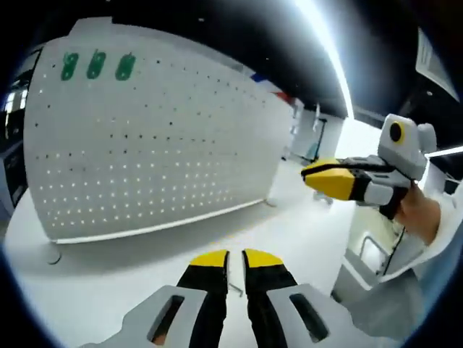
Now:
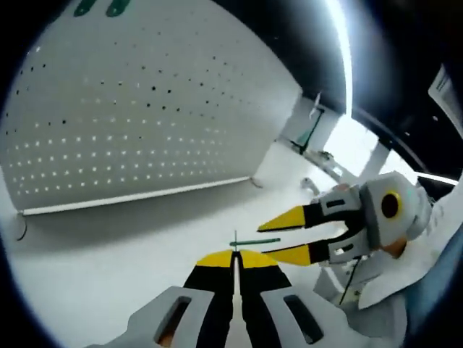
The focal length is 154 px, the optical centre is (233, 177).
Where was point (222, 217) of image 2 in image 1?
[240, 237]
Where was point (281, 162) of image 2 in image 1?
[292, 179]
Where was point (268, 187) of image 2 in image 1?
[282, 205]
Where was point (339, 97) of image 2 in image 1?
[339, 102]
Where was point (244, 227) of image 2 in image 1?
[261, 243]
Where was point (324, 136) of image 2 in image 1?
[332, 144]
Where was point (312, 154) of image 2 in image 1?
hidden
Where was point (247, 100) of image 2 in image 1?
[246, 129]
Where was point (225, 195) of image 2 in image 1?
[241, 217]
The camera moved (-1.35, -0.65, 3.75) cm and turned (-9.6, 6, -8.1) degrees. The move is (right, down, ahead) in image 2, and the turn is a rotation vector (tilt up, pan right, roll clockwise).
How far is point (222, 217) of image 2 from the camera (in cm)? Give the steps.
Same point in image 1: (240, 237)
Lens distortion: small
Corrected for the turn = (240, 237) rotated by (9.6, -6, 8.1) degrees = (218, 208)
Parallax in y = 208 - 217 = -9 px, too small to triangulate
Estimated depth ≈ 32.6 cm
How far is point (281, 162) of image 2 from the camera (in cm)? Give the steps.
Same point in image 1: (292, 179)
Lens distortion: small
Corrected for the turn = (292, 179) rotated by (9.6, -6, 8.1) degrees = (275, 160)
Parallax in x = 275 - 281 = -6 px, too small to triangulate
Estimated depth ≈ 97.2 cm
